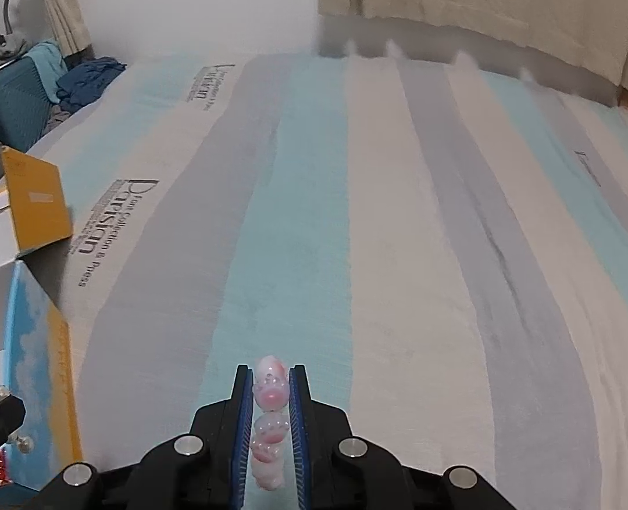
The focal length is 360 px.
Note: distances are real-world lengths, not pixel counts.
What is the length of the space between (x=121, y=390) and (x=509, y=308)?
17.70 inches

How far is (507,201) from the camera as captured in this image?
554 millimetres

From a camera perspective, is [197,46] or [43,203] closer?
[43,203]

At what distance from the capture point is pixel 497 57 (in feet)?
3.24

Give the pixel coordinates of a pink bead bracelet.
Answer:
(268, 427)

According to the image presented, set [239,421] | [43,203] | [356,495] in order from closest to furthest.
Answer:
[356,495] → [239,421] → [43,203]

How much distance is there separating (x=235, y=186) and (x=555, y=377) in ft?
1.72

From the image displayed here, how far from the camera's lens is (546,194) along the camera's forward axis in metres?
0.59

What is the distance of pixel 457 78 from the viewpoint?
922 millimetres

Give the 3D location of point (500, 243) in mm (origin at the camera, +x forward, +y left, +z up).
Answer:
(475, -273, 22)

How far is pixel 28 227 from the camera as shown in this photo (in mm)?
302

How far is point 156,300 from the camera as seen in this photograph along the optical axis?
1.275ft

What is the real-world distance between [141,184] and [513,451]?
663mm

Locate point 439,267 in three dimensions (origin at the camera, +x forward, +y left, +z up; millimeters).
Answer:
(437, -160, -13)

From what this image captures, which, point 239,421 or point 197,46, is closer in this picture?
point 239,421

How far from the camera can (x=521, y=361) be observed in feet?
1.11

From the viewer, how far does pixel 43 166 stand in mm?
382

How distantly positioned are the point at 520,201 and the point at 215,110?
0.69 metres
